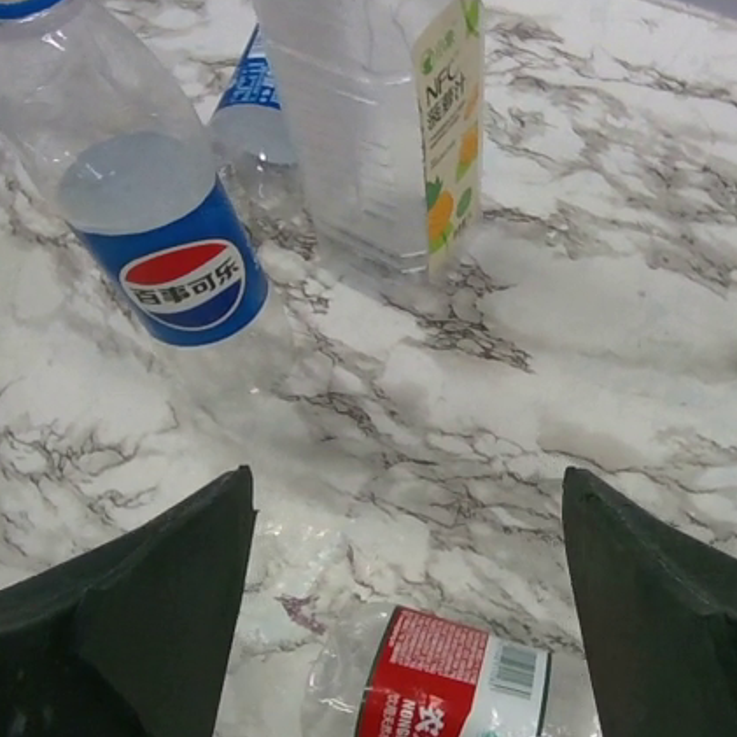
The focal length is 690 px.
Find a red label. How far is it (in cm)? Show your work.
Pixel: (419, 699)
Endpoints: (366, 694), (466, 719)
Apparent size = √((466 − 366)² + (719 − 694)²) = 103 px
Physical size ≈ 3.7 cm
Depth = focal length × physical size / apparent size = 690 × 3.7 / 103 = 24.8 cm
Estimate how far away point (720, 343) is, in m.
0.373
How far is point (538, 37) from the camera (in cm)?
50.1
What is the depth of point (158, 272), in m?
0.266
